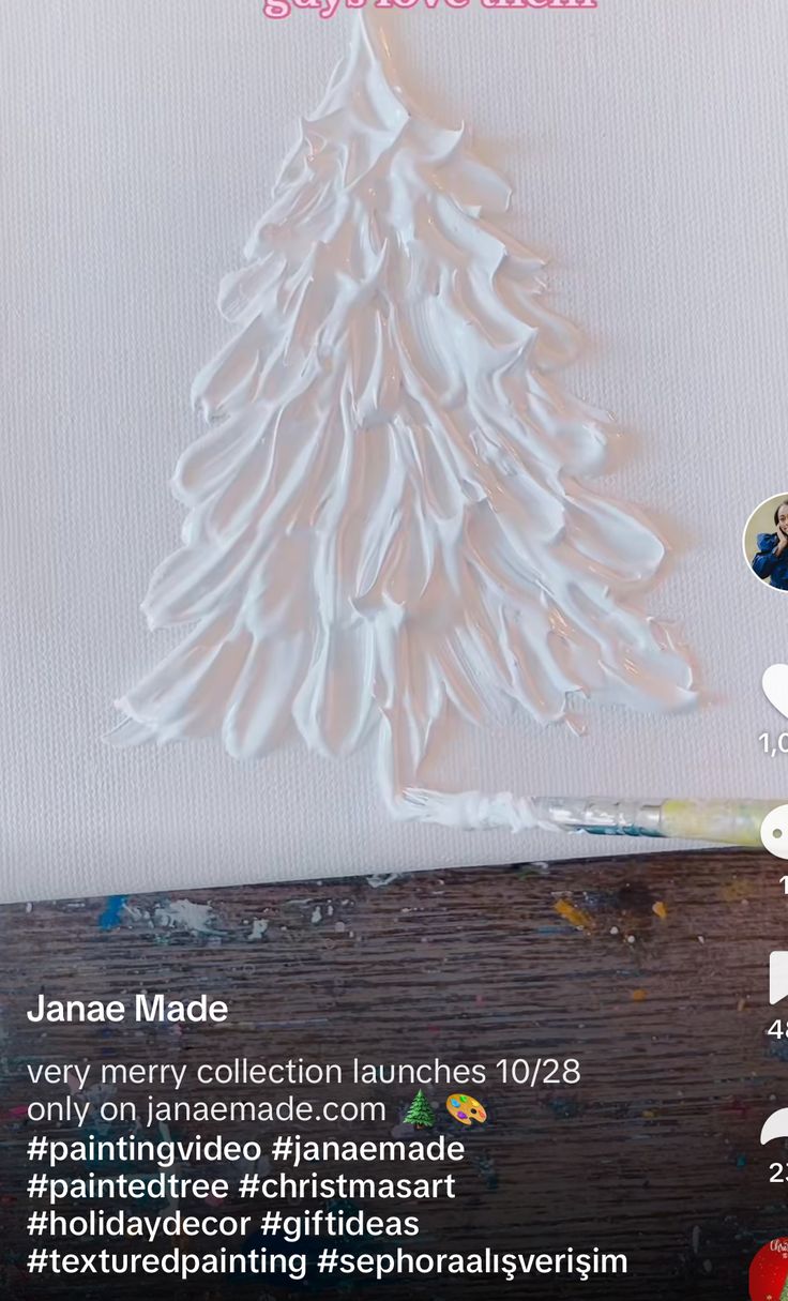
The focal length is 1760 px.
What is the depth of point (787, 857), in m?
0.38
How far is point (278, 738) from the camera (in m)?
0.38
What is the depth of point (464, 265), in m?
0.38
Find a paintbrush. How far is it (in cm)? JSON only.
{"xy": [658, 818], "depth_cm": 37.3}
